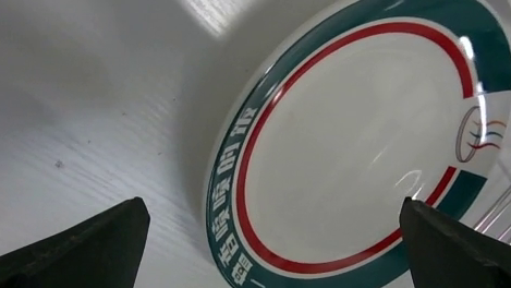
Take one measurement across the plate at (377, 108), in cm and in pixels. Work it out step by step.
Physical size ~ 18.7 cm
Edges: (224, 276), (491, 13)
Size in pixels = sqrt((491 - 224)**2 + (276 - 13)**2) = 375 px
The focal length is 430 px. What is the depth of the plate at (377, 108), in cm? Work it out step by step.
Depth = focal length * physical size / size in pixels = 430 * 18.7 / 375 = 21.4 cm
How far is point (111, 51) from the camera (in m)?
0.158
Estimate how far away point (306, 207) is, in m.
0.242
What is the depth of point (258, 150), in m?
0.205
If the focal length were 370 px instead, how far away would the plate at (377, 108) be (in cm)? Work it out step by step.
Depth = focal length * physical size / size in pixels = 370 * 18.7 / 375 = 18.5 cm
